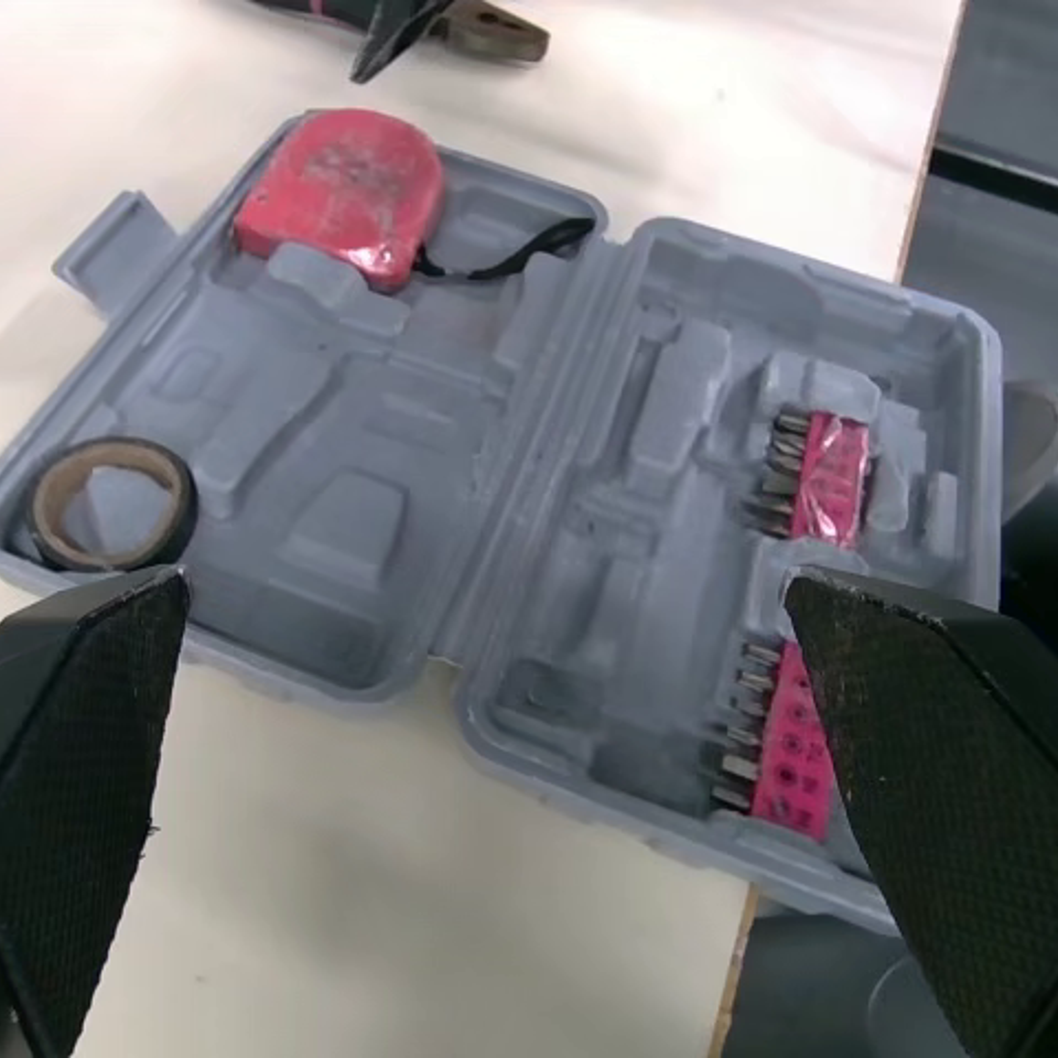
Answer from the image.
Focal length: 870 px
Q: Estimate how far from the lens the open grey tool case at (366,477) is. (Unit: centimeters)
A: 23.7 cm
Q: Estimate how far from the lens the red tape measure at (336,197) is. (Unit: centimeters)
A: 28.3 cm
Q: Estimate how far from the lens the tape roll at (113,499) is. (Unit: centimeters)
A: 22.7 cm
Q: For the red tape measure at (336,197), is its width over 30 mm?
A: yes
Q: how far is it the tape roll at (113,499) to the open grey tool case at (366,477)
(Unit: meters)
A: 0.067 m
